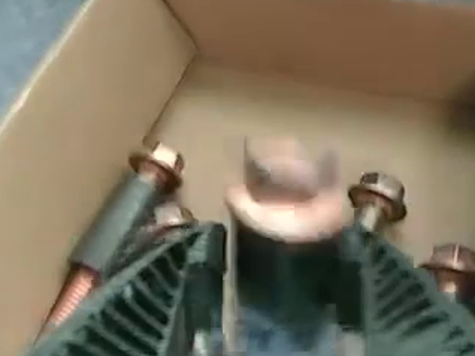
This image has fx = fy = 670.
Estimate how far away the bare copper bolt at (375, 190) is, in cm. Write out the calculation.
True size ≈ 1.7 cm
Edges: (371, 173), (385, 223)
Apparent size = sqrt((385 - 371)^2 + (223 - 173)^2) = 52 px
Depth = focal length * true size / apparent size = 670 * 1.7 / 52 = 21.9 cm
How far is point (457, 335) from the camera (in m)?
0.095
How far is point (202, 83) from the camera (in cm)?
27.4
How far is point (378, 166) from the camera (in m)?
0.243
